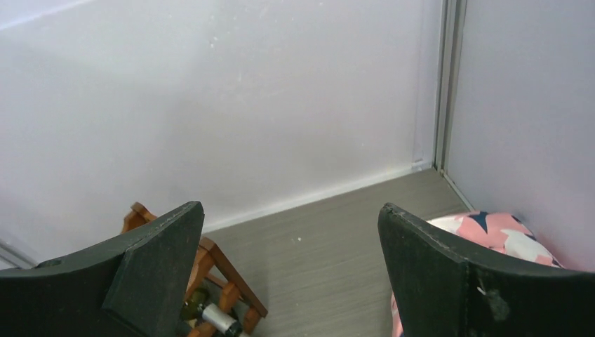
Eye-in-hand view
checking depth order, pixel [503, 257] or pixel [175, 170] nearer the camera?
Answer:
pixel [503, 257]
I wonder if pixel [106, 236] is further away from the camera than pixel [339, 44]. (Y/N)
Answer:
Y
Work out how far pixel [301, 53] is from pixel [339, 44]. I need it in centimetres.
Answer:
approximately 7.8 cm
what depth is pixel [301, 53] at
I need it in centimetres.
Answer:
approximately 60.1 cm
